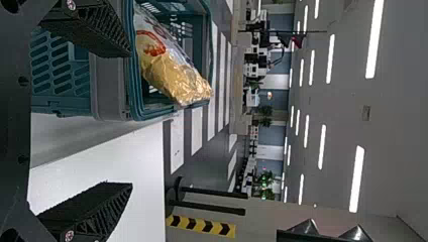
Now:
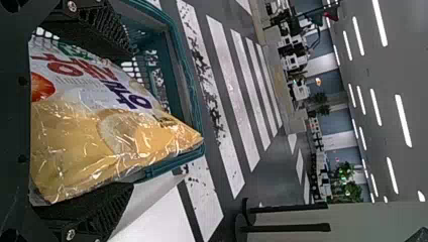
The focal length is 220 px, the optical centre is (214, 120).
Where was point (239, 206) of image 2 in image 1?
[173, 182]
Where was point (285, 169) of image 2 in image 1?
[219, 163]
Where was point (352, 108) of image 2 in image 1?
[289, 127]
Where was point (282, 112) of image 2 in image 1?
[231, 112]
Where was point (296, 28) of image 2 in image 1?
[265, 41]
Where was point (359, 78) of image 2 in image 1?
[302, 103]
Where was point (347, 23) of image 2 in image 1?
[307, 54]
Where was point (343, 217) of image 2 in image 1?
[257, 208]
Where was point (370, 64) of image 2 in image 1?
[313, 94]
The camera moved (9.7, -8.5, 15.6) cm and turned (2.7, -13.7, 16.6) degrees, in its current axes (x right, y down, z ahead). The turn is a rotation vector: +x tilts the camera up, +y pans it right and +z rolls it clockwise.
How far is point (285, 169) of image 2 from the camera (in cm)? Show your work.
Match in image 1: (219, 163)
Lens distortion: small
Without the rotation = (219, 163) rotated by (-2.7, 13.7, -16.6) degrees = (287, 165)
Disparity in y = 165 - 169 = -4 px, too small to triangulate
Depth ≈ 503.1 cm
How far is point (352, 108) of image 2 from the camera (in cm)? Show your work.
Match in image 1: (289, 127)
Lens distortion: small
Without the rotation = (289, 127) rotated by (-2.7, 13.7, -16.6) degrees = (354, 106)
Disparity in x = 354 - 352 = 2 px, too small to triangulate
Depth ≈ 1138.3 cm
